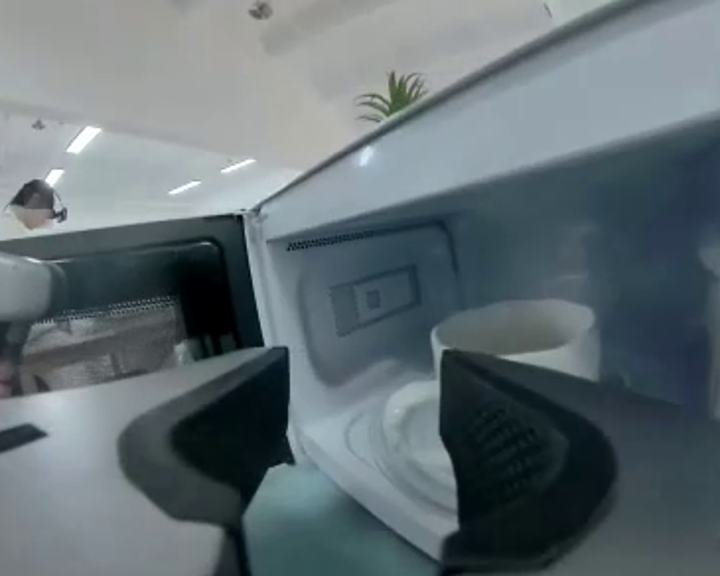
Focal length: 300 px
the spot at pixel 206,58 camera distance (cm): 223.3
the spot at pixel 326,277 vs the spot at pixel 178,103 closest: spot at pixel 326,277
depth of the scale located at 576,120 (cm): Can't see any scale
